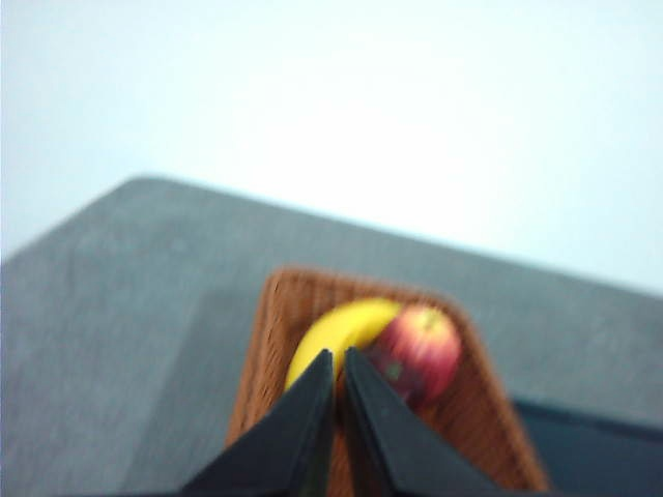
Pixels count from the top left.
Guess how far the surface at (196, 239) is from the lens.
Roughly 58.7 cm.

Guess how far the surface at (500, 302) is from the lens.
Roughly 63.9 cm.

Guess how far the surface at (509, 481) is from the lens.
Roughly 29.8 cm.

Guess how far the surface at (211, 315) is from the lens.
Roughly 45.3 cm.

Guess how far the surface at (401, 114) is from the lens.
Roughly 68.8 cm.

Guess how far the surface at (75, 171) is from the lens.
Roughly 72.5 cm.

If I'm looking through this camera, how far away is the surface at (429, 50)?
Roughly 64.7 cm.

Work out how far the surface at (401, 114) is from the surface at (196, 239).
Roughly 34.2 cm.

